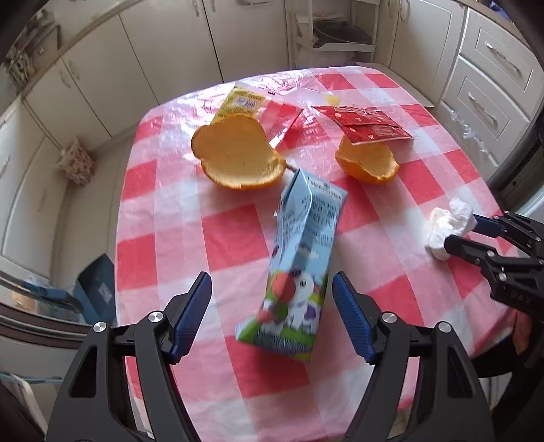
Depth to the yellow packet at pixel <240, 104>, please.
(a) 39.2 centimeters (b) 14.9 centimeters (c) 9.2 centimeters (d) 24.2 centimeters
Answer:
d
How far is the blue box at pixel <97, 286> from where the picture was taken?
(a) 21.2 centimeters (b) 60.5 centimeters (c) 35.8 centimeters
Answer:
b
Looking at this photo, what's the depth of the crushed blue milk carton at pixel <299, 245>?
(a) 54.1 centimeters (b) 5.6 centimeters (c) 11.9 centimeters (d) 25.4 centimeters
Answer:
c
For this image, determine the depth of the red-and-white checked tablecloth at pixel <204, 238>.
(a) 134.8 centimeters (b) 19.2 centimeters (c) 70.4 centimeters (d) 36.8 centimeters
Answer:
b
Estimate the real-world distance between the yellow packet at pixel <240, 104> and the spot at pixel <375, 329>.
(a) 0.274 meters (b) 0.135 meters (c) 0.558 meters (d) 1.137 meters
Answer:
a
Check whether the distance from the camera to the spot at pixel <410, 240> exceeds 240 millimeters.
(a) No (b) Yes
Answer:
a
